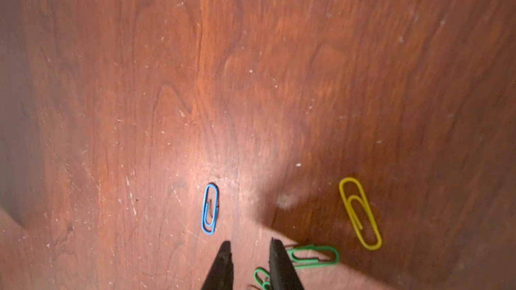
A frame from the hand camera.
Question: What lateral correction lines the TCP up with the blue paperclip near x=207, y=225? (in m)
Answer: Roughly 0.025 m left for the blue paperclip near x=207, y=225.

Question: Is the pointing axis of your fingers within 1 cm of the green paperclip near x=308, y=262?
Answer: no

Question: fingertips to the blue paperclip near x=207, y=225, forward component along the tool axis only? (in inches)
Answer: Roughly 0.9 in.

